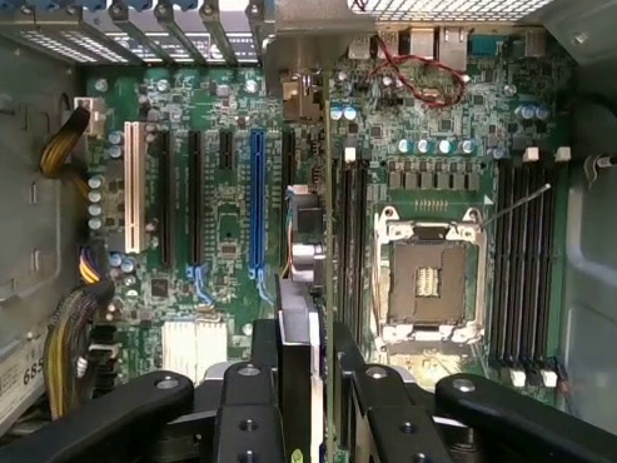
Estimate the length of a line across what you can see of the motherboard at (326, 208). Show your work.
Real span: about 31.6 cm
Edge pixels: (89, 200), (564, 218)
Span in pixels = sqrt((564 - 89)^2 + (218 - 200)^2) = 475 px
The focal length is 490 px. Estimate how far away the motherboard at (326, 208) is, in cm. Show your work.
Distance = focal length * real span / span in pixels = 490 * 31.6 / 475 = 32.6 cm
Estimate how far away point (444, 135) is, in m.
0.32
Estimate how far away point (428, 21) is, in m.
0.28
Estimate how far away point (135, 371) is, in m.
0.34
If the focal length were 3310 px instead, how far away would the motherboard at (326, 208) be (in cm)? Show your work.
Distance = focal length * real span / span in pixels = 3310 * 31.6 / 475 = 220.2 cm
